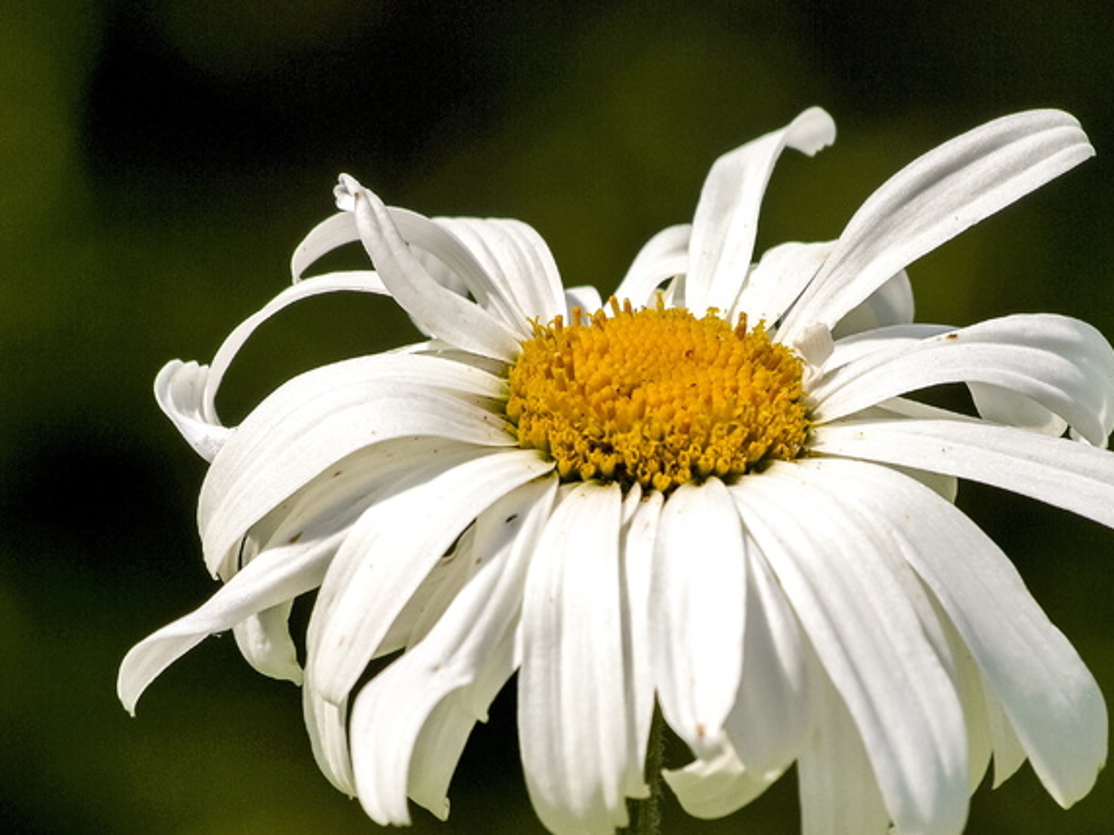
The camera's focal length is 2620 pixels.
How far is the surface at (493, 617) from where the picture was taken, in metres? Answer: approx. 0.184 metres
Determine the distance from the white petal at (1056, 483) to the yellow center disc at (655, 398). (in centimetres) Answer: approx. 3.1 centimetres
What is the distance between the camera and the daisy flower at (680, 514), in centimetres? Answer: approx. 19.0 centimetres
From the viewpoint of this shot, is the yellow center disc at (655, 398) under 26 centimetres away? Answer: yes
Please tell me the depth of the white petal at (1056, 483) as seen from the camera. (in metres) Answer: approx. 0.192 metres
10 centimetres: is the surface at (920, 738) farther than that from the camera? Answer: yes
